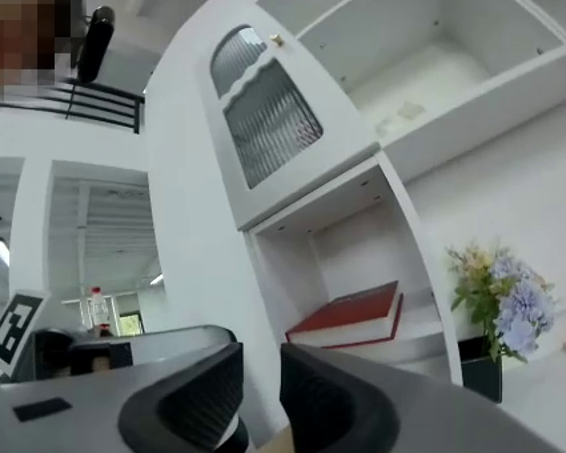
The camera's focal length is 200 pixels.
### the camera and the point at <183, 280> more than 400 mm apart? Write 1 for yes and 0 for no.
1

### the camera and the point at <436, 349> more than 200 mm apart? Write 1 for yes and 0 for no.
1

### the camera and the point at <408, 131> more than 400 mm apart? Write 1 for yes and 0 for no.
0

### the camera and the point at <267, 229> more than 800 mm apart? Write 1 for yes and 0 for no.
0

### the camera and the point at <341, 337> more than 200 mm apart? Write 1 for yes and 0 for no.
1

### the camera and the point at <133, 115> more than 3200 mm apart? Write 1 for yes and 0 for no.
0

